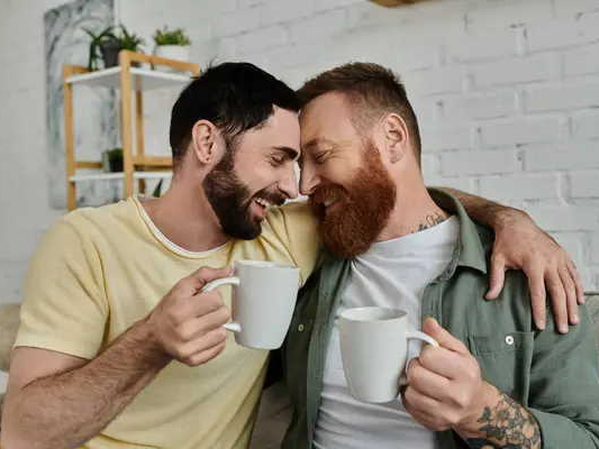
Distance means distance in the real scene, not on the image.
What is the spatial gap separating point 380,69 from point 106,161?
5.03 ft

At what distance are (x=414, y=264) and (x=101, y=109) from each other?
2.18 metres

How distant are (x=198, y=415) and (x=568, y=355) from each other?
23.9 inches

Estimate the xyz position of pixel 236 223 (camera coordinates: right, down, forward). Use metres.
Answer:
(-0.11, 0.00, 1.17)

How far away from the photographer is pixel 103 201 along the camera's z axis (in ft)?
9.94

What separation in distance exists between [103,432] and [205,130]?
21.4 inches

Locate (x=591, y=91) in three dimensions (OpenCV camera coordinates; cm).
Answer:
(70, -32, 163)

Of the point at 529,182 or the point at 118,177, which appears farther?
the point at 118,177

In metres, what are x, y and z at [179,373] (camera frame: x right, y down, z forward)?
(-0.20, 0.25, 1.16)

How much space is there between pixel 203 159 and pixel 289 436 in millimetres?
516

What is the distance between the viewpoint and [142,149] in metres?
2.70

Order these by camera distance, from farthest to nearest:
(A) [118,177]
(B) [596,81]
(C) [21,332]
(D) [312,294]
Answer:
(A) [118,177] > (B) [596,81] > (D) [312,294] > (C) [21,332]

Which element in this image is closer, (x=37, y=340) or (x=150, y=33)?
(x=37, y=340)

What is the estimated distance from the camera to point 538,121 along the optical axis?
171cm

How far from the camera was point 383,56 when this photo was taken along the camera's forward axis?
2.01m

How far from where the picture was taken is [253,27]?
2.37m

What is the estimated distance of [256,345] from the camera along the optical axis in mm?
871

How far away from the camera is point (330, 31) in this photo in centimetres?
215

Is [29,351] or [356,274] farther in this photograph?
[356,274]

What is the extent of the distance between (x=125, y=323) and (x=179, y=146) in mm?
343

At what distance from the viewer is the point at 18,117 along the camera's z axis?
3.46m

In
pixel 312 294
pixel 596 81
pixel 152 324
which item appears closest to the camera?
pixel 152 324

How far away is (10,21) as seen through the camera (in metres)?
3.46
